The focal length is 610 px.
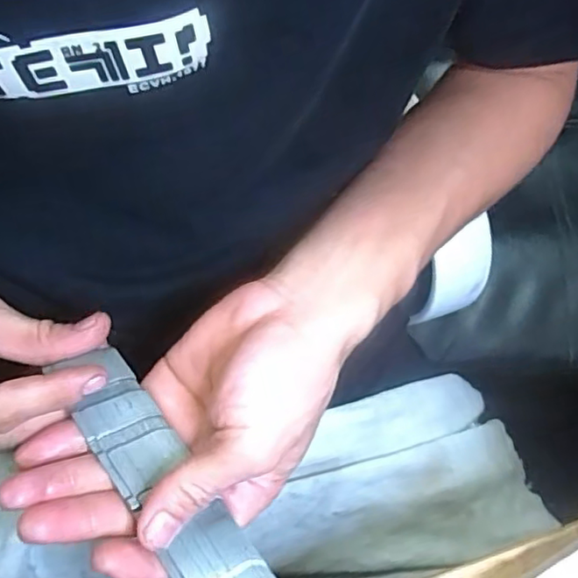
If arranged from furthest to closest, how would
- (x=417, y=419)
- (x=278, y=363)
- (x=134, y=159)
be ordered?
1. (x=417, y=419)
2. (x=134, y=159)
3. (x=278, y=363)

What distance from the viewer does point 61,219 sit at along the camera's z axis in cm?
33.1

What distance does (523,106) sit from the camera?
342mm

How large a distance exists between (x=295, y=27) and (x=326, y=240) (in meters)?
0.099

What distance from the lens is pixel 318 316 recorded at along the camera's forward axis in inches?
10.75

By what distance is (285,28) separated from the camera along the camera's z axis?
247mm

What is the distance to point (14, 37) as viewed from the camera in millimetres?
218

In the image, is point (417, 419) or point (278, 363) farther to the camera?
point (417, 419)

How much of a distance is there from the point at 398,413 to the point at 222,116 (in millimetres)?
275

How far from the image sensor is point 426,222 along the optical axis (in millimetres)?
318

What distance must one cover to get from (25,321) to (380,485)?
27.2 cm

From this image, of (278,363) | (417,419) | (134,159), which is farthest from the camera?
(417,419)

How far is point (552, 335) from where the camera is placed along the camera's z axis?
69.9 centimetres

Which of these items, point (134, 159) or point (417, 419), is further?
point (417, 419)

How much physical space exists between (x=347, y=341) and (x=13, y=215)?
0.629 feet

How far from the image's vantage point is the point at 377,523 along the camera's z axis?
44.0cm

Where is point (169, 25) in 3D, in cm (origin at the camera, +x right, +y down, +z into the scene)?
(-4.3, -9.5, 22.6)

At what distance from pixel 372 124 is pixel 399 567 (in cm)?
31.7

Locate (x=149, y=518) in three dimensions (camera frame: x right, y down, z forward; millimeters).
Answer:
(-58, 96, 251)

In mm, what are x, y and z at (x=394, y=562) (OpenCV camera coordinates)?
(78, 203, 444)

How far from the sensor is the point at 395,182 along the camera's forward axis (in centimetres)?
32.8

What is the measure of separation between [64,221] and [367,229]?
0.531 ft
